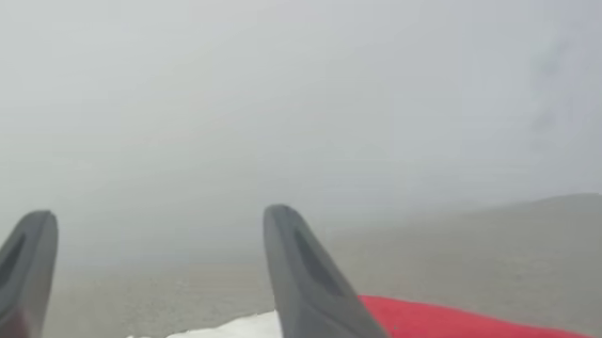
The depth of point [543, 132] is 87.2 cm.
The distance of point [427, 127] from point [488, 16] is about 15.5 cm.
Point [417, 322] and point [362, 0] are 38.8 cm apart.
